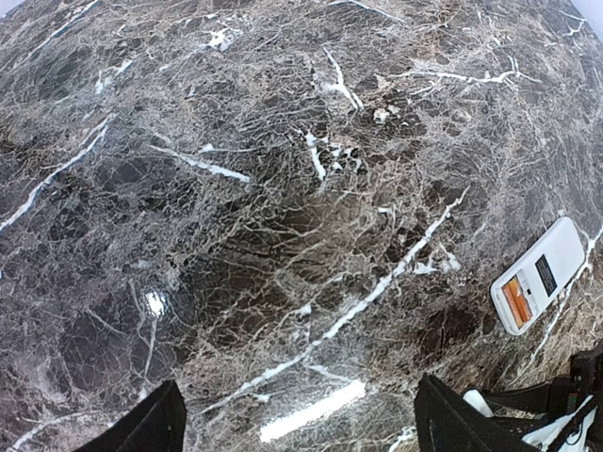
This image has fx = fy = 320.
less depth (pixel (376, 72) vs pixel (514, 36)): Pixel (376, 72)
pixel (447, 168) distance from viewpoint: 10.0 inches
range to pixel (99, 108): 9.2 inches
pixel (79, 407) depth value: 7.5 inches
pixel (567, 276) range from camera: 9.1 inches
